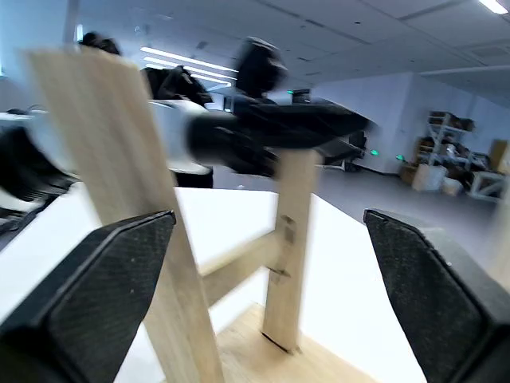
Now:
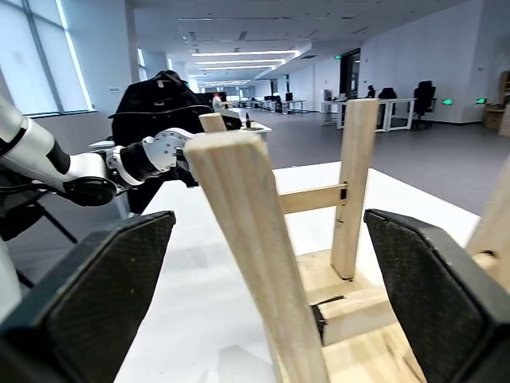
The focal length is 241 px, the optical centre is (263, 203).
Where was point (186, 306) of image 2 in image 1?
out of view
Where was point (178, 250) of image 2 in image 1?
hidden
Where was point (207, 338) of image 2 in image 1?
out of view
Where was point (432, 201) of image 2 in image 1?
hidden
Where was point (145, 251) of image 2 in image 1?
on the gripper
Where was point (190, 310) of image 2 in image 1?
out of view
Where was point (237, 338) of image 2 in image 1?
out of view
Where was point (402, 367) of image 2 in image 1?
out of view
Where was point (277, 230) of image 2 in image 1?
moved
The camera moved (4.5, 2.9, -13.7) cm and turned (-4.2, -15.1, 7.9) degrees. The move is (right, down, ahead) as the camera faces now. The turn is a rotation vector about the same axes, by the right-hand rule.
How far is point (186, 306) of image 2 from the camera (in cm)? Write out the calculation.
Same point in image 1: out of view, so can't triangulate
Depth by eye ≈ 33.1 cm
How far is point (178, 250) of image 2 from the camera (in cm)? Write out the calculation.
Same point in image 1: hidden, so can't triangulate
Depth by eye ≈ 45.2 cm
